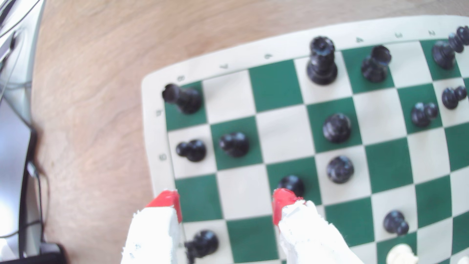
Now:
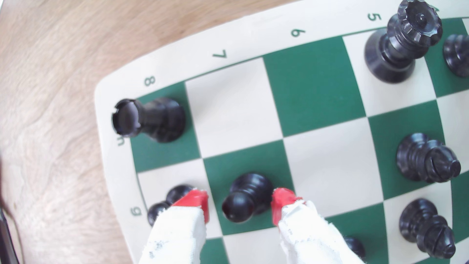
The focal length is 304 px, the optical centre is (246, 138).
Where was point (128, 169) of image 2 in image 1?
[161, 130]
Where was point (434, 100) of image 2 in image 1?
[351, 97]
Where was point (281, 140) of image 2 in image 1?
[255, 115]
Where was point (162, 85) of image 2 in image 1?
[188, 82]
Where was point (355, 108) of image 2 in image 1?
[297, 99]
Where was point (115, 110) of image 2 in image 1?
[164, 89]
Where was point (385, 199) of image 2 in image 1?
[315, 153]
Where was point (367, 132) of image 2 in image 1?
[304, 113]
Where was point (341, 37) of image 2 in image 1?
[293, 59]
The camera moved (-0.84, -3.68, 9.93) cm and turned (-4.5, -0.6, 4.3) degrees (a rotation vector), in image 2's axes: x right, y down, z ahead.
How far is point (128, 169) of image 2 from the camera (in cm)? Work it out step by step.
Match in image 1: (161, 130)
Lens distortion: too large to triangulate
Depth by eye ~ 14.6 cm
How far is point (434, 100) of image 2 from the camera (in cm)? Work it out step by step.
Match in image 1: (351, 97)
Lens distortion: too large to triangulate
Depth by eye ~ 11.1 cm
